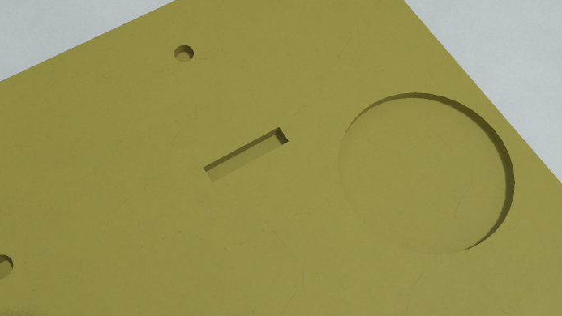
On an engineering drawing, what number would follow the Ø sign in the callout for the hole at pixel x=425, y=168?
About 4.9 cm.
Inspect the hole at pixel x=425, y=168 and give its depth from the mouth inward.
About 0.3 cm.
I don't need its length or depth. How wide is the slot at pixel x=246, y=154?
About 0.5 cm.
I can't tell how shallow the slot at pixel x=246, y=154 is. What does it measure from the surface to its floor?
About 0.4 cm.
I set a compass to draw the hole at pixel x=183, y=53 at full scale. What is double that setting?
About 0.6 cm.
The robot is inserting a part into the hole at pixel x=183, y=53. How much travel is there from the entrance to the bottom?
About 0.4 cm.
